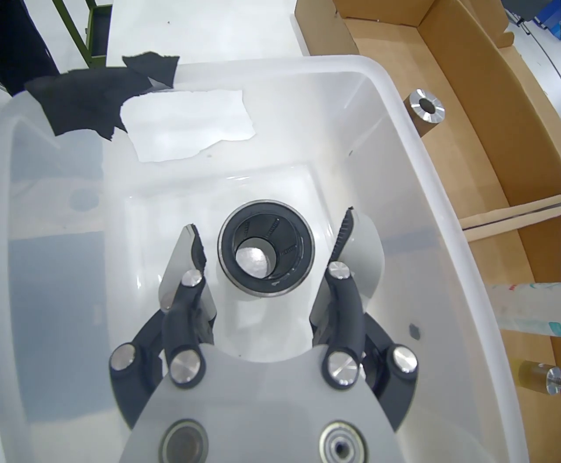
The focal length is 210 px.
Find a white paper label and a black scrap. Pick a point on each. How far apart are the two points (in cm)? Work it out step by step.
White paper label: at (189, 128), depth ≈ 12.7 cm
Black scrap: at (86, 96), depth ≈ 9.1 cm
Offset in the image plane ≈ 3.5 cm
Depth offset = 12.7 − 9.1 = 3.6 cm
Total distance = √(offset in the image plane² + depth offset²) = √(3.5² + 3.6²) = 5.0 cm
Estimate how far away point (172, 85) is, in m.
0.098
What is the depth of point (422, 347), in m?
0.119
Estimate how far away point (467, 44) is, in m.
0.236
